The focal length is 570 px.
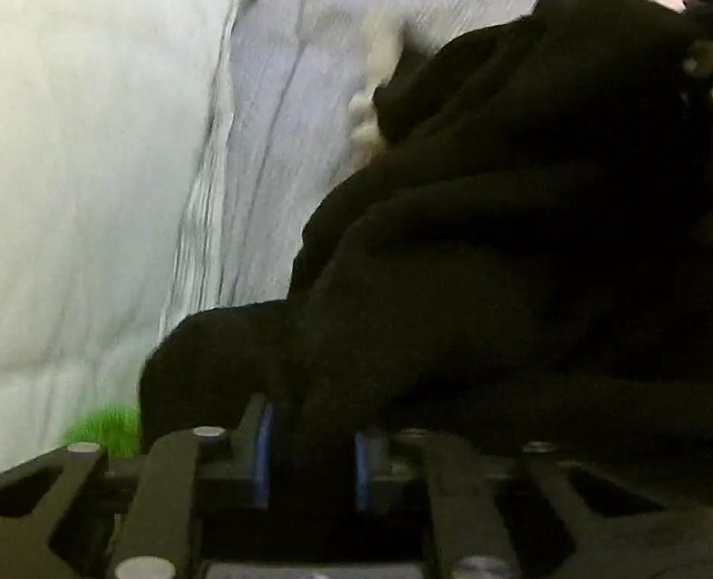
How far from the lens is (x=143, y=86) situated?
0.984 feet

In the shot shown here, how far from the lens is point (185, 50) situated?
34.2 cm

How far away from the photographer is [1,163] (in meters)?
0.215

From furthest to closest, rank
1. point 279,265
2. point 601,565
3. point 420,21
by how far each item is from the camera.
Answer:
1. point 420,21
2. point 279,265
3. point 601,565

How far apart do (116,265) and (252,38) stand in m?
0.213

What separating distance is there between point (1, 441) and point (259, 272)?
0.154 metres

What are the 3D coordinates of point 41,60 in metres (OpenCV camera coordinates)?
(-0.161, -0.118, 0.246)

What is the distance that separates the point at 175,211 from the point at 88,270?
70mm

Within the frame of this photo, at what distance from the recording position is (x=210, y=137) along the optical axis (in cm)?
33.4

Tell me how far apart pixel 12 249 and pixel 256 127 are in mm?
166

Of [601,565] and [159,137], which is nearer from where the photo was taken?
[601,565]

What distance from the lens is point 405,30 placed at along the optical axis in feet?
1.236

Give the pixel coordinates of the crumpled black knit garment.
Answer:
(522,258)

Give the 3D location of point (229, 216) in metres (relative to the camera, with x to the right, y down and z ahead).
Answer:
(-0.069, -0.040, 0.306)

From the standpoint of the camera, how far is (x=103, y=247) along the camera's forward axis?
26.3 cm

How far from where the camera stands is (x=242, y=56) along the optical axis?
0.376 meters

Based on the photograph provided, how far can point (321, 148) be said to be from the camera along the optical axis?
0.316m

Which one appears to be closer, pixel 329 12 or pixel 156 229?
pixel 156 229
